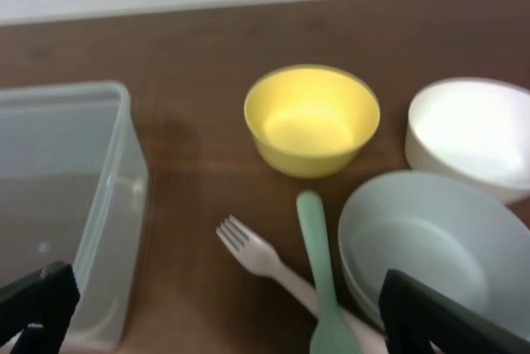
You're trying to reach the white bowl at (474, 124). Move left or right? Right
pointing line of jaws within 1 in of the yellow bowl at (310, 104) No
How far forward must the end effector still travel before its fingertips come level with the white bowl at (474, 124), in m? 0.226 m
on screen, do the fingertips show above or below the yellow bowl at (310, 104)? Below
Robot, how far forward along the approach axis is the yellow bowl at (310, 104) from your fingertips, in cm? 27.1 cm
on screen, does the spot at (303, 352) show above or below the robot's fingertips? Below
